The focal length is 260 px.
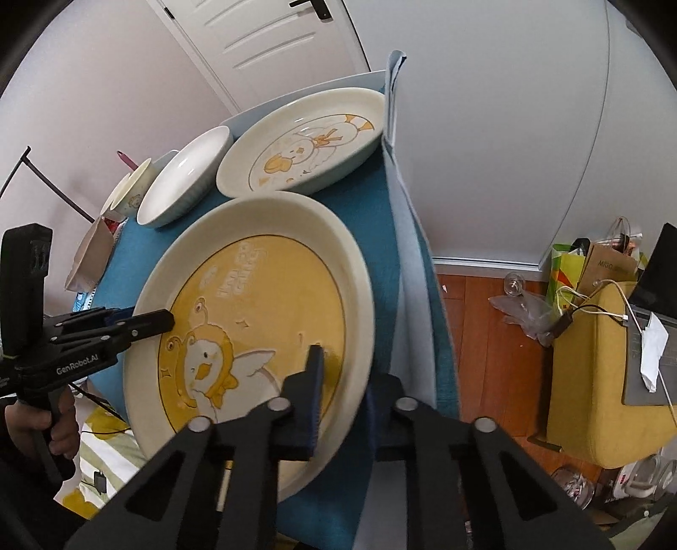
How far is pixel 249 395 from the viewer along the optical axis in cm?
13.3

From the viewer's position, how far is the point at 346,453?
0.354 ft

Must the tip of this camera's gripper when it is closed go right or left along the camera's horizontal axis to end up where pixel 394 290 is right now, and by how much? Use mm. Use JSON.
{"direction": "right", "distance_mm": 30}

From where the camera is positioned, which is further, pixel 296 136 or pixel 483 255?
pixel 483 255

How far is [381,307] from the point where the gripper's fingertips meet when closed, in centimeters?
3.5

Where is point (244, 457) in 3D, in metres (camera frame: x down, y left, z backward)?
(0.044, 0.024, -0.053)

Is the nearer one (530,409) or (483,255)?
(530,409)

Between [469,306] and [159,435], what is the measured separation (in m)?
0.88

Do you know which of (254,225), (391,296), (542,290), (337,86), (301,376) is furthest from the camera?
(542,290)

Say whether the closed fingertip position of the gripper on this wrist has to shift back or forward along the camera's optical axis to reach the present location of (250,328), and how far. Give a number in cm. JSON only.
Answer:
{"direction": "forward", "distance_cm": 2.3}

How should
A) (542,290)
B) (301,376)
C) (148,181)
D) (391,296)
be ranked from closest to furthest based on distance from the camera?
(301,376) < (391,296) < (148,181) < (542,290)

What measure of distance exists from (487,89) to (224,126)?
43.9 centimetres

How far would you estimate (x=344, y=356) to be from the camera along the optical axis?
121 millimetres

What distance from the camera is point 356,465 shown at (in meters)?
0.10

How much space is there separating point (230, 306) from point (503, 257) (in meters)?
0.88

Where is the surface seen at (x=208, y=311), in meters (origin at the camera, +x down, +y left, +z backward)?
(0.017, 0.093, -0.170)

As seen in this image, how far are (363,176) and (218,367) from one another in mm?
168

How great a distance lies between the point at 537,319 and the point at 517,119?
0.60 m

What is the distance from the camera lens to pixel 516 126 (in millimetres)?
340

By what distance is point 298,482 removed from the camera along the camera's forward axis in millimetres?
80

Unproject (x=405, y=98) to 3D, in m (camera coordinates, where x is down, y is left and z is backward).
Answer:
(-0.359, -0.129, -0.383)

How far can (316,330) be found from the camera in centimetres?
13.5

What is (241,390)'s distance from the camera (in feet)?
0.45

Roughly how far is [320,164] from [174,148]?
1.20 m

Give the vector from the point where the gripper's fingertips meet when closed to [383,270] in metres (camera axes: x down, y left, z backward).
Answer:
(-0.046, -0.025, -0.017)

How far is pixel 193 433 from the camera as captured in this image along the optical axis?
59mm

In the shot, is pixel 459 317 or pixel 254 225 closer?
pixel 254 225
